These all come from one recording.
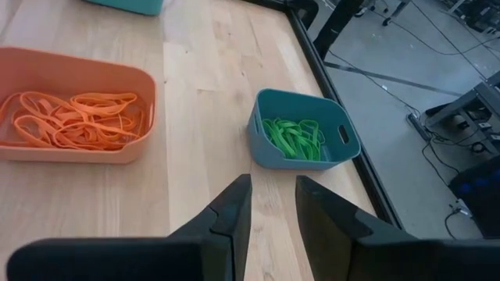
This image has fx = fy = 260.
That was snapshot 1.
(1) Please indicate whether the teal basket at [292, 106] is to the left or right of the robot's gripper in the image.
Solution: right
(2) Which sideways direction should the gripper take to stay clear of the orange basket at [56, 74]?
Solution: right
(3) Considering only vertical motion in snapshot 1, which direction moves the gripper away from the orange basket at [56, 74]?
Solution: down
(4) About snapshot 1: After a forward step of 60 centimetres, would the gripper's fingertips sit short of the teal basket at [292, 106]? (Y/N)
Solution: N
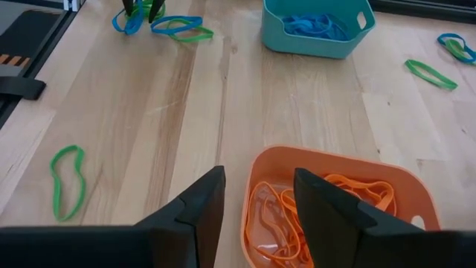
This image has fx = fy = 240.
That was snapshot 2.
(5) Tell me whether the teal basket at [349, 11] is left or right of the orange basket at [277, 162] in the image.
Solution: right
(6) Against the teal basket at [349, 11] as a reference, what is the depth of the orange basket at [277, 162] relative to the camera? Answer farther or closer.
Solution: closer
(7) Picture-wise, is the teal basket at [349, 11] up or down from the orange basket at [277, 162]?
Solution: up
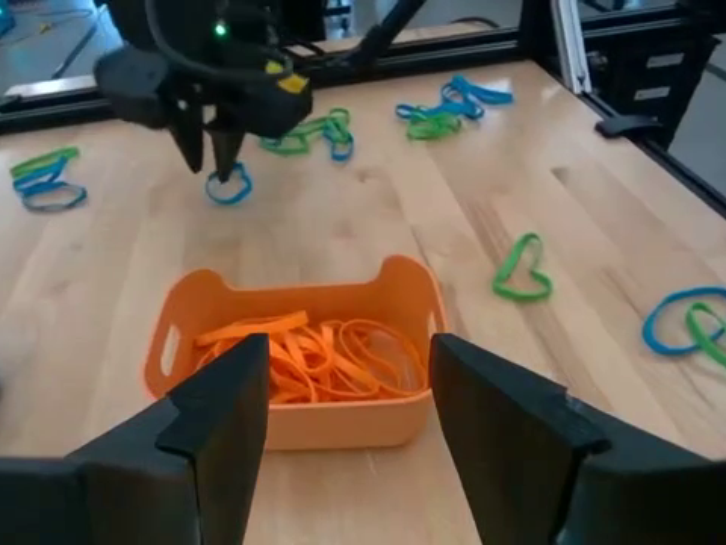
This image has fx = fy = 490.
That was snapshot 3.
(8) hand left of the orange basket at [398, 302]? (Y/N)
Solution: Y
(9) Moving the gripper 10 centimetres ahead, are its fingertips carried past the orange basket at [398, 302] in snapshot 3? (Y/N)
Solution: N
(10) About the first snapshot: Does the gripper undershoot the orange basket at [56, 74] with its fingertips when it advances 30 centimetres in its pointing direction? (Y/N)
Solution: N
